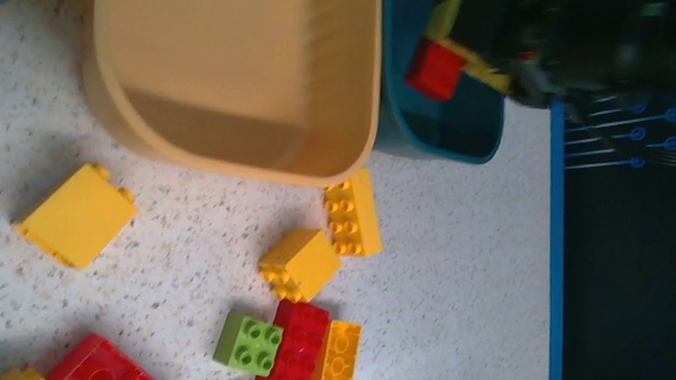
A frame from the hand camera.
[request] Could a parallel gripper set to 70 mm close around the small green brick near <249, 340>? Reply YES or NO.
[reply] YES
[request] What's the z-distance of the small green brick near <249, 340> from the camera (millimetres)? Reply in plain English.
[reply] It's about 280 mm away.
[request] Depth estimate for the orange shallow plastic tray near <236, 68>, please. In millimetres, please. Reply in plain English.
[reply] It's about 289 mm away.
